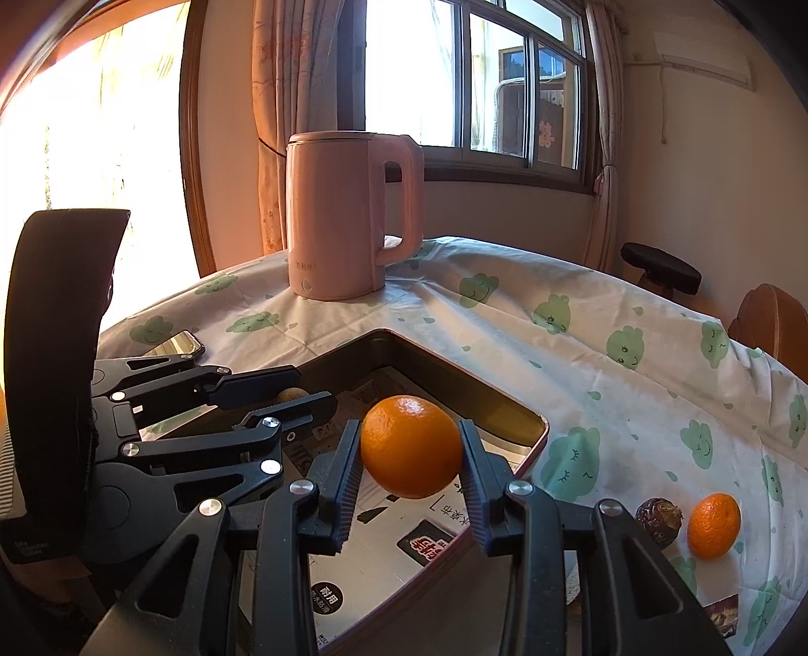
When sorting by increasing size, is it an error if the pink kettle comes later than the large orange at 410,447?
=> no
For a close-range photo scan at the same distance, which of the large orange at 410,447 or the pink kettle would take fewer shots to cover completely?
=> the large orange
To drag a selection box from the center of the large orange at 410,447 to the center of the pink kettle in top-origin pixel coordinates, would the y displacement be negative or positive?
=> negative
